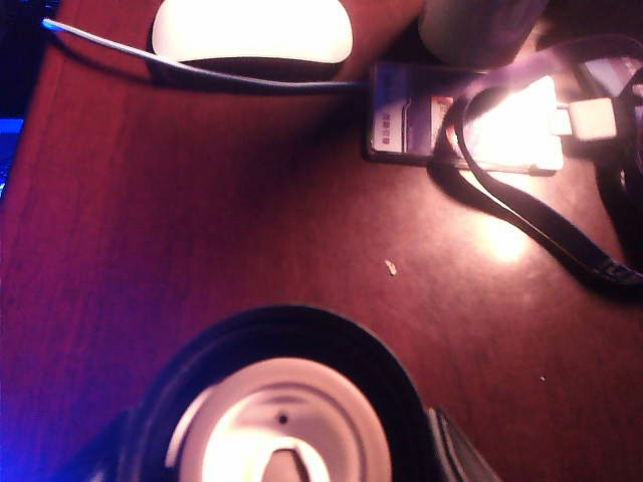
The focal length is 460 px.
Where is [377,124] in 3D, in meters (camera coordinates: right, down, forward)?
(0.028, -0.064, 0.251)

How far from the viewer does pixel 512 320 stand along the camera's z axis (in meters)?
0.215

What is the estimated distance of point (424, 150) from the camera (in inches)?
9.71

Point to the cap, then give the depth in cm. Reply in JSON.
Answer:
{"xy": [282, 403], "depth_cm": 9.3}

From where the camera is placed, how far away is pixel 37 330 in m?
0.199

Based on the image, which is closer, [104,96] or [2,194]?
[2,194]

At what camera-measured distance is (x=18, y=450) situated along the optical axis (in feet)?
0.591

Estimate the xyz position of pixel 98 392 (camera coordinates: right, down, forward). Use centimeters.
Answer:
(-9.5, 6.3, 19.1)

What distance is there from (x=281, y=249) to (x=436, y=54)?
0.504 feet

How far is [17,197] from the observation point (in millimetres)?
223

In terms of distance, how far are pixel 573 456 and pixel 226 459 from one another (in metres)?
0.170

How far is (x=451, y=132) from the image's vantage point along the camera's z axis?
0.251 metres

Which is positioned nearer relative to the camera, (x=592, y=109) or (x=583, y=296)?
(x=583, y=296)

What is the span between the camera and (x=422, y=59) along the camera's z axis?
277 millimetres

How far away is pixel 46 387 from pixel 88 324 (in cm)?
2.9

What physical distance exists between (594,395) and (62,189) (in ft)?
0.876

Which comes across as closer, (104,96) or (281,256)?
(281,256)

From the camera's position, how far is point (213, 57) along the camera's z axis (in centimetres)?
25.0
